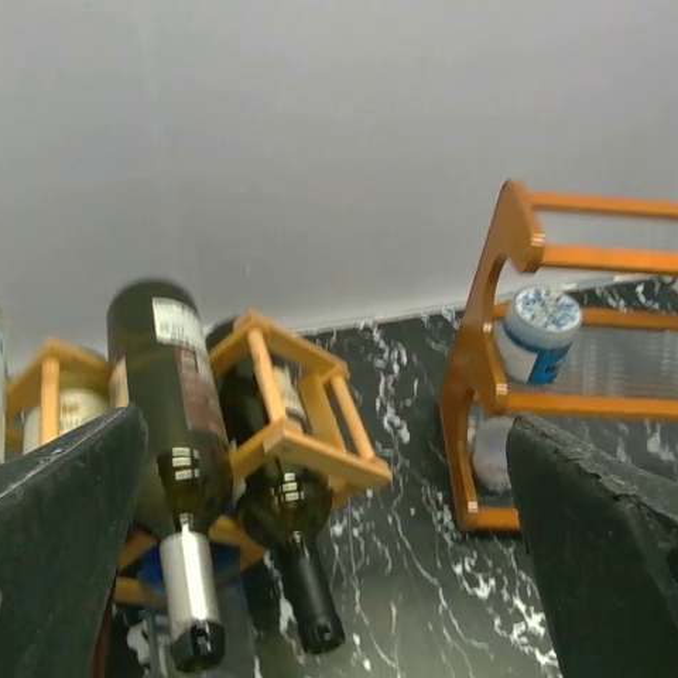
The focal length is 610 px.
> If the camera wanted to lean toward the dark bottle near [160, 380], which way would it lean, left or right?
left
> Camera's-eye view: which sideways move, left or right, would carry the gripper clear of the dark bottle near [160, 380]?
right
